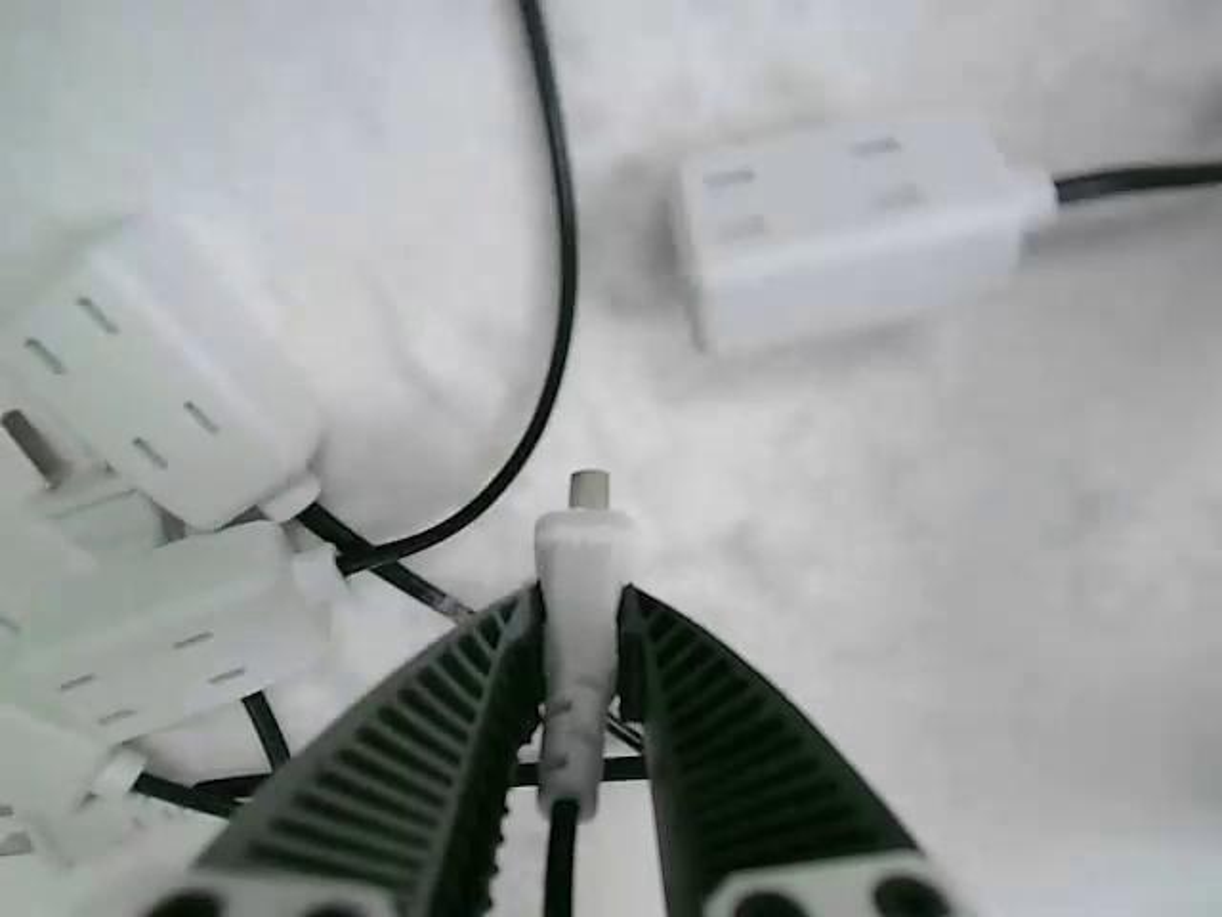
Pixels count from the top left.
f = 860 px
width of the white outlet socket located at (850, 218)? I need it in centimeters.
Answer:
approximately 3.1 centimeters
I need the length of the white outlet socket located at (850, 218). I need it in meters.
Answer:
approximately 0.056 meters
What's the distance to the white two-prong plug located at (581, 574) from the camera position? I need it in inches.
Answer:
approximately 4.8 inches
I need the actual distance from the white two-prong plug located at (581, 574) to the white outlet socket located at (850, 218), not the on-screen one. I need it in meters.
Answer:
approximately 0.064 meters
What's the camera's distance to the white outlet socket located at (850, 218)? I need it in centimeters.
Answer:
approximately 12.6 centimeters
